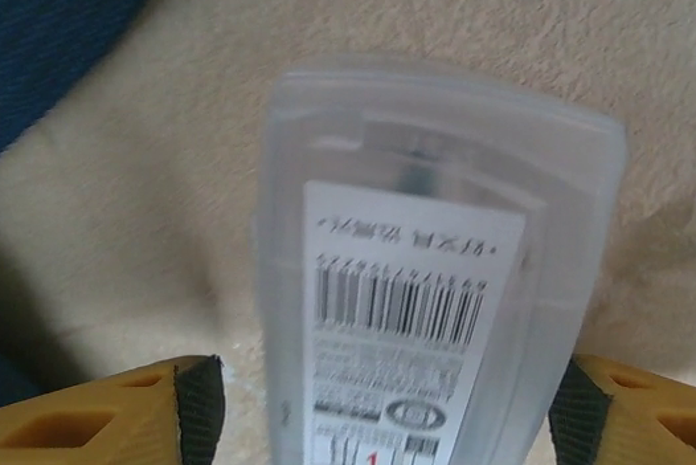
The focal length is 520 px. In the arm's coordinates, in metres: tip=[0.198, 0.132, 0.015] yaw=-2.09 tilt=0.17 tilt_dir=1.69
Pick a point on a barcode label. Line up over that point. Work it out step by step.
Barcode label: pixel (428, 280)
Where the gripper would land: (385, 379)
Error right in the picture ≈ 0.007 m
Error up in the picture ≈ 0.032 m
Picture right, in the arm's axes = (cos(yaw), sin(yaw)) = (cos(-2.09), sin(-2.09)) = (-0.496, -0.868)
Picture up, in the arm's axes = (-sin(yaw), cos(yaw)) = (0.868, -0.496)
Move = error right × picture right + error up × picture up = 0.007 × (-0.496, -0.868) + 0.032 × (0.868, -0.496) = (0.024, -0.022) m
New position = tip + move = (0.198, 0.132) + (0.024, -0.022) = (0.222, 0.110) m
Length of the move = √(0.024² + (-0.022)²) = 0.033 m
Lined up to begin with (within 0.02 m)? 0.033 ≥ 0.02, so no
